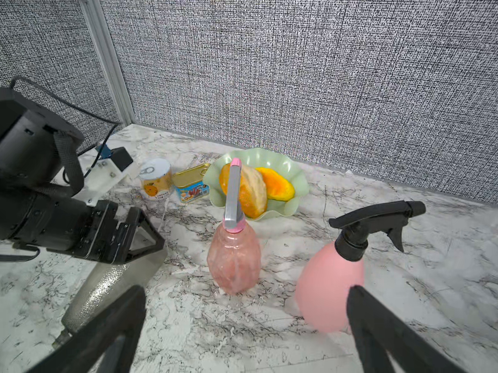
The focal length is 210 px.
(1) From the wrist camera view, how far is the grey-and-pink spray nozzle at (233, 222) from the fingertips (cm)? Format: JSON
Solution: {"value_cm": 16.0}
